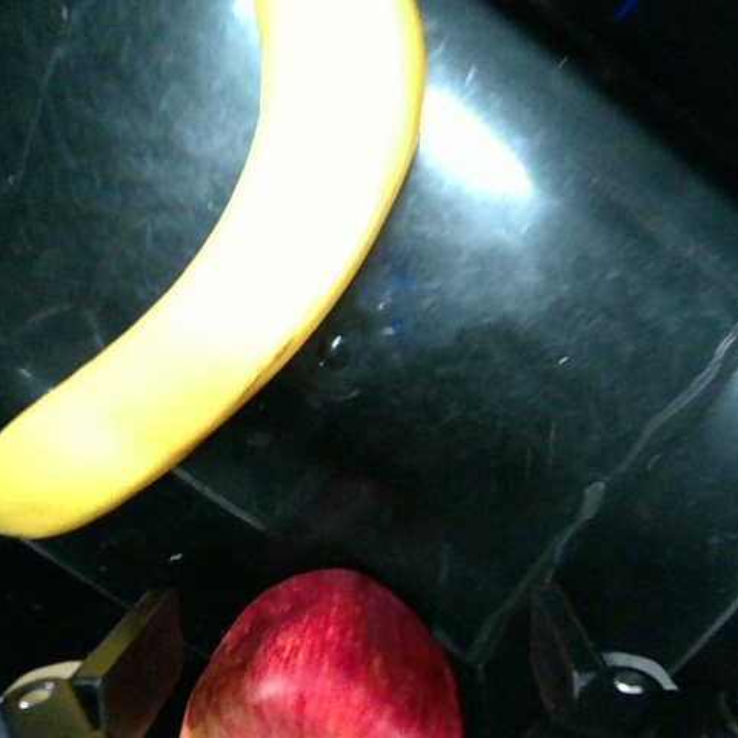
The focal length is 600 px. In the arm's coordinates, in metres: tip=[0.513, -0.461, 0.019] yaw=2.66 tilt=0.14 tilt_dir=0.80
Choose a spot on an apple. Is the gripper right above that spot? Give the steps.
Apple: at (323, 658)
Going straight down, the gripper lands at: (359, 600)
Offset right in the picture ≈ -0.005 m
Offset up in the picture ≈ 0.003 m
Picture right, in the arm's axes = (cos(yaw), sin(yaw)) = (cos(2.66), sin(2.66)) = (-0.886, 0.463)
Picture up, in the arm's axes = (-sin(yaw), cos(yaw)) = (-0.463, -0.886)
Move = offset right × picture right + offset up × picture up = -0.005 × (-0.886, 0.463) + 0.003 × (-0.463, -0.886) = (0.003, -0.005) m
New position = tip + move = (0.513, -0.461) + (0.003, -0.005) = (0.516, -0.466) m
Distance to move = √(0.003² + (-0.005)²) = 0.006 m
Lined up (within 0.02 m)? 0.006 < 0.02, so yes
